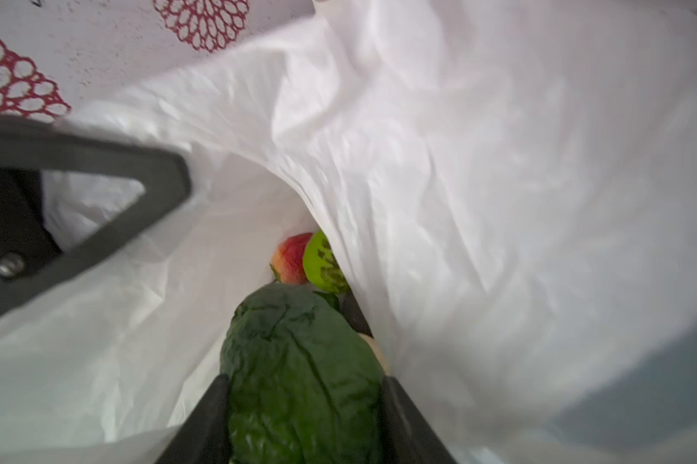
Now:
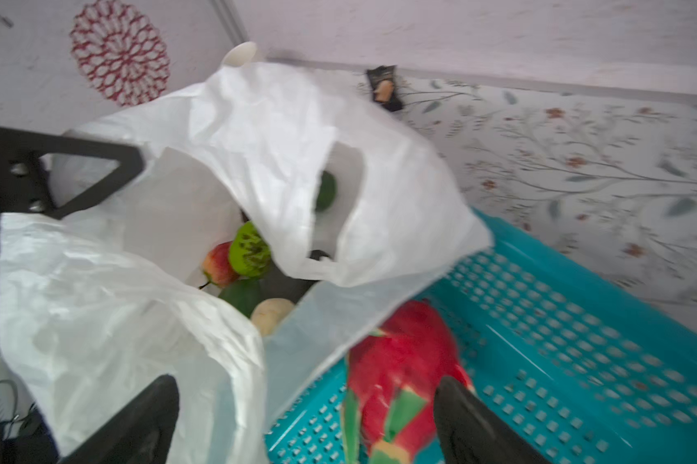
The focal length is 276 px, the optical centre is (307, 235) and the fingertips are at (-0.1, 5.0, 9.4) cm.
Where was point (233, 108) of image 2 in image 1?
[371, 84]
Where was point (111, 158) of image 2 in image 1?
[132, 177]
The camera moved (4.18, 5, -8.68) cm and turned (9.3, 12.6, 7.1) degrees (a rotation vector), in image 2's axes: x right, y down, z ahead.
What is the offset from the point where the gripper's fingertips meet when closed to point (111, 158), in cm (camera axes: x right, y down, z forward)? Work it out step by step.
Same point in image 1: (132, 177)
Lens distortion: small
Corrected for the turn = (132, 177) rotated by (-9.3, -12.6, -7.1) degrees = (31, 246)
Shift in y = 246 - 158 = 88 px
Pixels from centre = 246 - 235 = 11 px
Depth = (focal length * move down - pixels from centre * move ahead) / shift = (276 * 5 - 11 * (-8.68)) / 88 = (1380 - (-95.48)) / 88 = 1475.48 / 88 = 16.8 cm
Right of the camera ≈ -12.0 cm
Down from the camera ≈ -4.4 cm
From the fingertips = (right, down, depth) - fingertips = (-12.0, -4.4, 16.8) - (-0.1, 5.0, 9.4) = (-11.9, -9.4, 7.4) cm
Between the fingers? no
